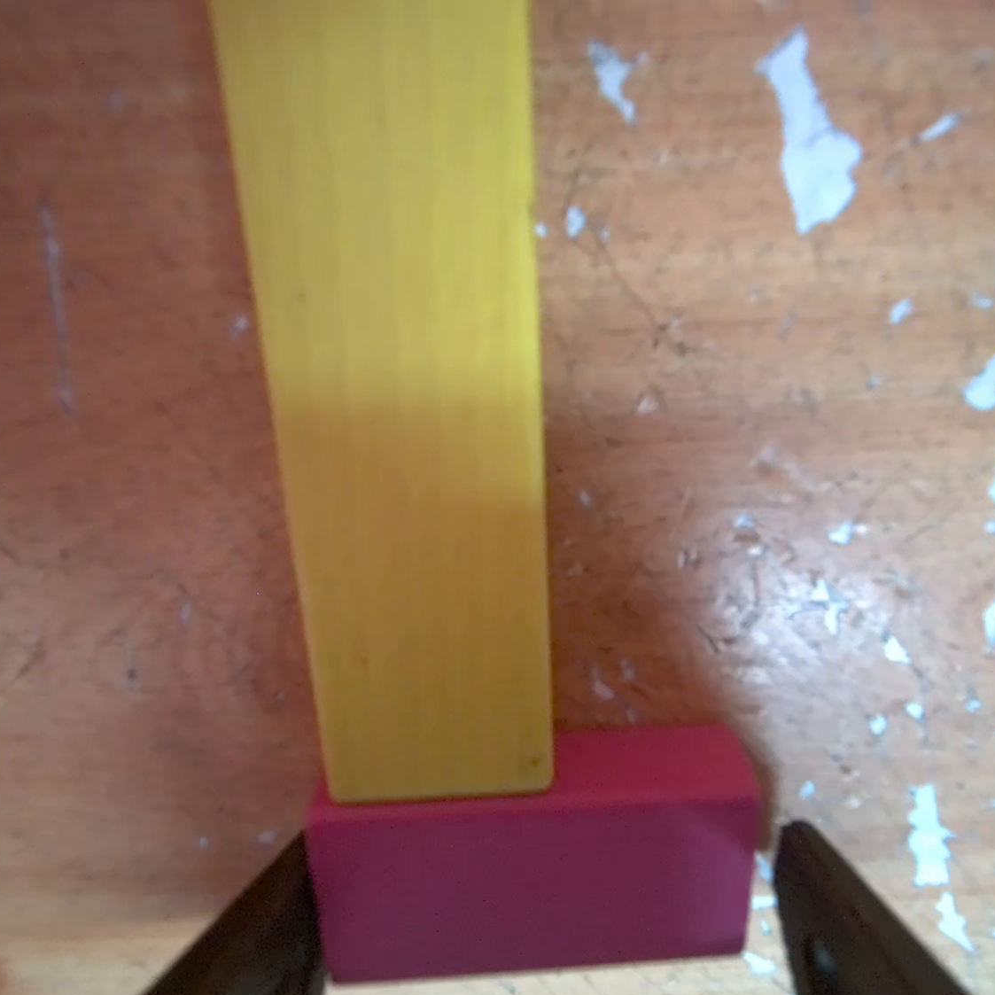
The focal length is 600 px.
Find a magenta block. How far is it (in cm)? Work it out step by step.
Location: (531, 856)
Opposite edges: (310, 870), (763, 834)
Size in pixels = √((763 - 310)² + (870 - 834)²) = 454 px
Actual size ≈ 6.2 cm
Depth = focal length · actual size / size in pixels = 600 · 6.2 / 454 = 8.2 cm
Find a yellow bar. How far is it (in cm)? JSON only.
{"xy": [407, 394], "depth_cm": 6.4}
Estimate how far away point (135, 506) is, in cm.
7.7
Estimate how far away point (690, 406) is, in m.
0.078
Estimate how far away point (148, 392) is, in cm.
7.4
